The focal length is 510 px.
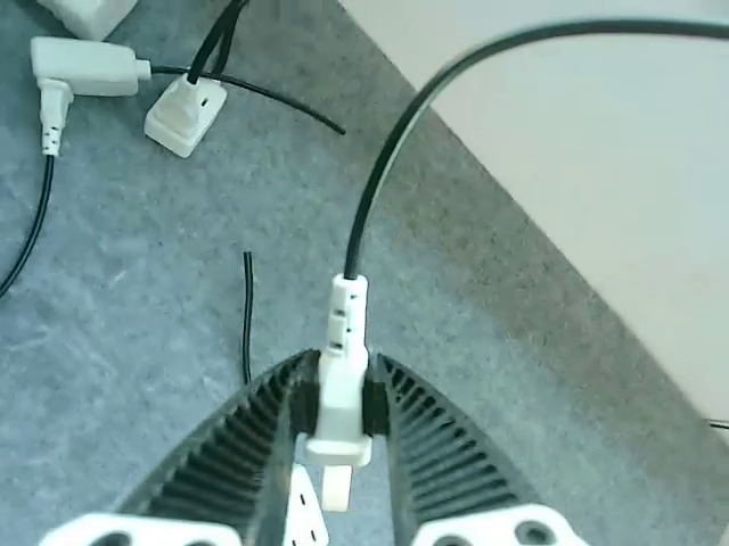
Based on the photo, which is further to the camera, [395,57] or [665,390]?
[665,390]

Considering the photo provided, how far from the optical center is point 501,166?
445 mm

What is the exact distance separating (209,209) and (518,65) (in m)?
0.237

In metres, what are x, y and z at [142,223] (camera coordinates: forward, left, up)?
(0.306, 0.141, 0.030)

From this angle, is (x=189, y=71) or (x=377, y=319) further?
(x=377, y=319)

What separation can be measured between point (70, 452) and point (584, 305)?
417mm

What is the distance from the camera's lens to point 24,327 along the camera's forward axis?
10.58 inches

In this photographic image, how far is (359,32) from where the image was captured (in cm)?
41.0

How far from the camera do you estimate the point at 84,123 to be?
0.300 metres

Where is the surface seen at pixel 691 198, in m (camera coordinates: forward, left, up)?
(0.371, -0.224, 0.054)

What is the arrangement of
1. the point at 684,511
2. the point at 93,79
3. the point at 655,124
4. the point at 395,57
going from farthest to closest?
the point at 684,511
the point at 395,57
the point at 655,124
the point at 93,79

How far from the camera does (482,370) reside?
16.18 inches

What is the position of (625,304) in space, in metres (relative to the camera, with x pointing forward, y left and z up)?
(0.489, -0.233, -0.029)

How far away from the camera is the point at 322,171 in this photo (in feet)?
1.221

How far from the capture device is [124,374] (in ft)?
0.943

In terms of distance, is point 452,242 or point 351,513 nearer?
point 351,513

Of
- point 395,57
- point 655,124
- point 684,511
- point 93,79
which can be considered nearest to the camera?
point 93,79

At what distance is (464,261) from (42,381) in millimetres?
296

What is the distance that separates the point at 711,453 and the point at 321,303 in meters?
0.457

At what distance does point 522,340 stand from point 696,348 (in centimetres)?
18.2

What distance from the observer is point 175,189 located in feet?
1.048

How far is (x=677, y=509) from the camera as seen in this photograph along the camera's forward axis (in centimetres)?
49.4

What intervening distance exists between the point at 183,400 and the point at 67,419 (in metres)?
0.058
